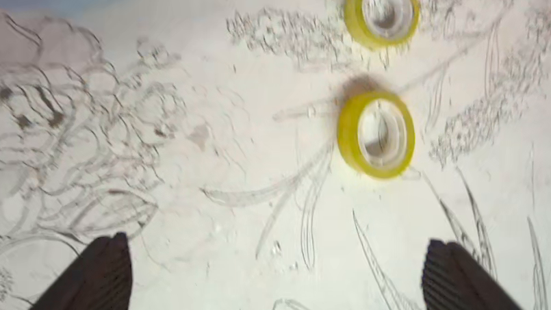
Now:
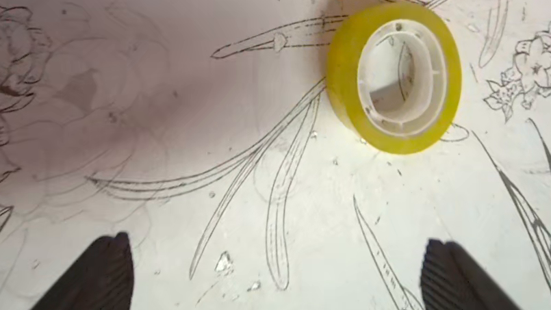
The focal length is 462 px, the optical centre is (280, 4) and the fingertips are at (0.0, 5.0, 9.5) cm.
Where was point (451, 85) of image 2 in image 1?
[409, 143]
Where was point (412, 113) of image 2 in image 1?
[387, 160]
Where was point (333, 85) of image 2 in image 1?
[342, 139]
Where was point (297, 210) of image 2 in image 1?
[319, 217]
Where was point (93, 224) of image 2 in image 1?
[201, 219]
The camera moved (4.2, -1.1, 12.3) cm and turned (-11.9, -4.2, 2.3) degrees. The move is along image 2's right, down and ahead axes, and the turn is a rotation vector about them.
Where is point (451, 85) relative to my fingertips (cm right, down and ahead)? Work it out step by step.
In image 1: (409, 143)
Lens distortion: small, but non-square pixels can throw off triangulation
Depth by eye ~ 15.9 cm
Right of the camera ~ 5.9 cm
Down from the camera ~ 2.6 cm
Offset = (right, down, depth) - fingertips = (5.9, 2.6, 15.9) - (0.0, 5.0, 9.5) = (5.9, -2.4, 6.4) cm
Between the fingers? no
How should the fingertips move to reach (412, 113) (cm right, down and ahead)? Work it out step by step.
In image 1: (387, 160)
Lens distortion: small, but non-square pixels can throw off triangulation
Depth by eye ~ 16.1 cm
Right of the camera ~ 4.6 cm
Down from the camera ~ 3.6 cm
Offset = (right, down, depth) - fingertips = (4.6, 3.6, 16.1) - (0.0, 5.0, 9.5) = (4.6, -1.4, 6.6) cm
Between the fingers? no
